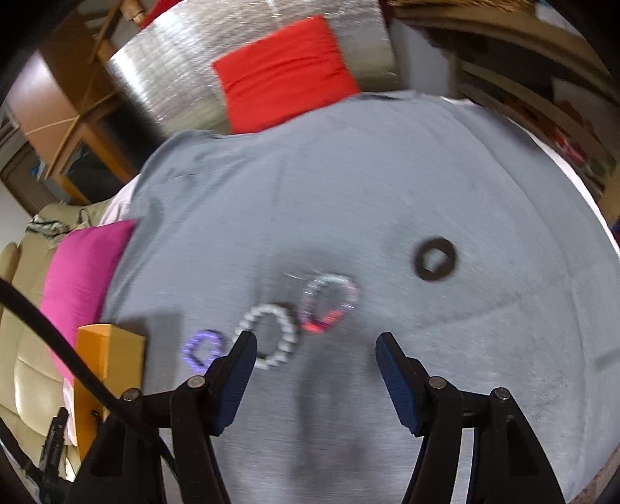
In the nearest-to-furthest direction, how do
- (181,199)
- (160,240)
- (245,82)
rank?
1. (160,240)
2. (181,199)
3. (245,82)

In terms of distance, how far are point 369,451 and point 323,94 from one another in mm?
739

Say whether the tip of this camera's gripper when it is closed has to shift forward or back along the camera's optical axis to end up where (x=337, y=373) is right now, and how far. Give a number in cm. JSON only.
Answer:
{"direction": "forward", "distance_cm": 5.7}

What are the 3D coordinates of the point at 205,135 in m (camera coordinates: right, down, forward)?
(-0.298, -0.378, 0.532)

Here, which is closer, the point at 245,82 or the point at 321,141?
the point at 321,141

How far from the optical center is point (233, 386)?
8.2 cm

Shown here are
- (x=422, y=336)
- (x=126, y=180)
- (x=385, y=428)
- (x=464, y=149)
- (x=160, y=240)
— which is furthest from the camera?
(x=126, y=180)

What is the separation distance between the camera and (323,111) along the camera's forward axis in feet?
1.526

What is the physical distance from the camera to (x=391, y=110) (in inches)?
15.11

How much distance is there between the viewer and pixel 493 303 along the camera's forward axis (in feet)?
0.550

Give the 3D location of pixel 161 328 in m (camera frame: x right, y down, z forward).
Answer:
(-0.223, 0.083, 0.291)

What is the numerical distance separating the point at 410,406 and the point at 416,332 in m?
0.126

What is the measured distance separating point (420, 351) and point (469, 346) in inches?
1.76

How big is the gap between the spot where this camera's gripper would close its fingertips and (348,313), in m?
0.086

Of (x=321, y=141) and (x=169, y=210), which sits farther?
(x=169, y=210)

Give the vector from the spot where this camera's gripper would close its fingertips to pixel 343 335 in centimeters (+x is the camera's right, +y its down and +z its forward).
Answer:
(2.5, 1.9, 7.2)

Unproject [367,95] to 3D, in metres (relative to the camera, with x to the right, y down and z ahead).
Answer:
(0.134, -0.442, 0.463)

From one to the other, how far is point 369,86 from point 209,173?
0.658 m

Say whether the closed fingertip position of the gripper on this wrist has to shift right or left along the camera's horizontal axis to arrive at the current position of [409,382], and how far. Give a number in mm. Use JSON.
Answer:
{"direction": "right", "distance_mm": 34}

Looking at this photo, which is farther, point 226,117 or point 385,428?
point 226,117

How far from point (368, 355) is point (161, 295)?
325mm

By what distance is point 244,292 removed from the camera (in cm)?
26.3

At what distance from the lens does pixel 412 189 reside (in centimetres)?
25.8

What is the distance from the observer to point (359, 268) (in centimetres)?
22.9

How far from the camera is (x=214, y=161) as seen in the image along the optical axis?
47.0 centimetres

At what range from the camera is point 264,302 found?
246mm

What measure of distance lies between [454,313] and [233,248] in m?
0.274
